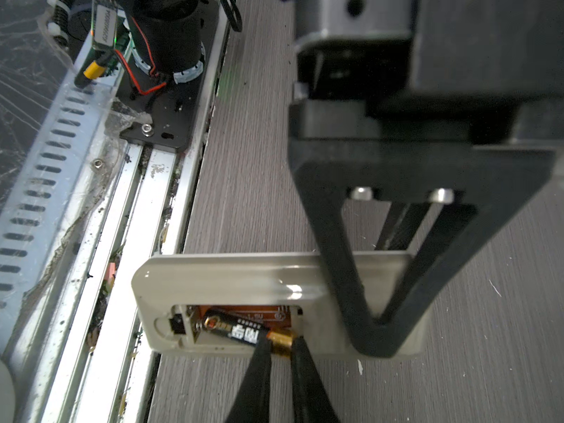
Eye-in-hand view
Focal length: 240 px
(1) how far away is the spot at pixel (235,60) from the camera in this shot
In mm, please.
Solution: 296 millimeters
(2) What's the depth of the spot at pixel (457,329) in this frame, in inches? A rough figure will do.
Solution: 10 inches
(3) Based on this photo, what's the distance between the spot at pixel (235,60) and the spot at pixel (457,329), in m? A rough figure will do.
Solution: 0.40 meters
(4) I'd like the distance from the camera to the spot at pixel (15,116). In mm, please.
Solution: 203 millimeters
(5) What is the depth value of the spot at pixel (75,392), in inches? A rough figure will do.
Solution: 7 inches
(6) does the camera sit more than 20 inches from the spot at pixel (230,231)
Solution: no
